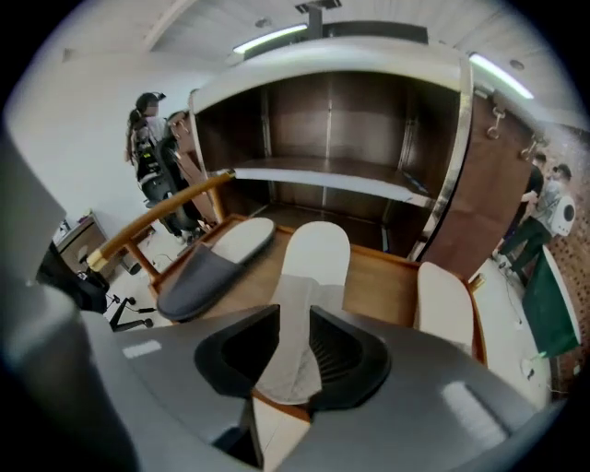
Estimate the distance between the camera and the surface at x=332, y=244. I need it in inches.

10.0 inches

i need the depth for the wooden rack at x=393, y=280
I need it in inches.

8.3 inches

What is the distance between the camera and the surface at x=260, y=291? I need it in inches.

8.5 inches

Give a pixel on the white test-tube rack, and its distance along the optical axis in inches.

No white test-tube rack in this image

